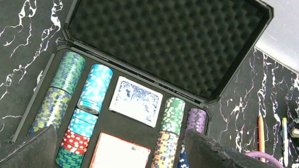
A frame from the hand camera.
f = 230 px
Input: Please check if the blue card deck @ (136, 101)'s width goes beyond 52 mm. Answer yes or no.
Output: Yes.
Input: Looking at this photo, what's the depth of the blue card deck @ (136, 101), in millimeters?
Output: About 405 mm.
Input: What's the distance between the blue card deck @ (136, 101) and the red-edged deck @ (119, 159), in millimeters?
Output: About 107 mm apart.
